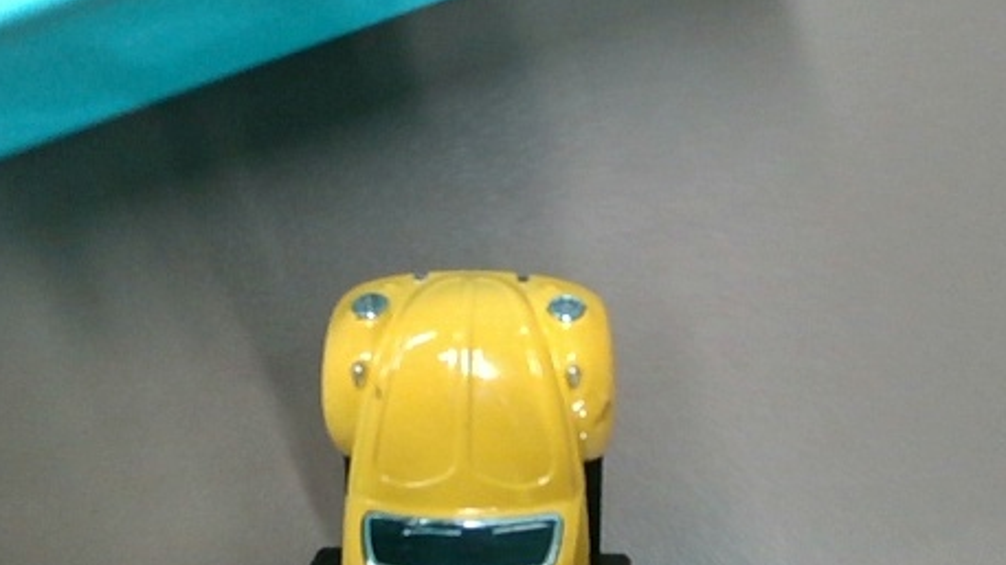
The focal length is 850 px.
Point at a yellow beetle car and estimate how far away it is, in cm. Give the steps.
Position in the image: (466, 377)
Opposite edges: (343, 548), (591, 548)
Span in the image = 591 - 343 = 248 px
Real span ≈ 3.9 cm
Depth = focal length × real span / span in the image = 850 × 3.9 / 248 = 13.4 cm
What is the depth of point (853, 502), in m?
0.217
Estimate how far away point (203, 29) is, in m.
0.143
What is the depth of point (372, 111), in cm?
20.0
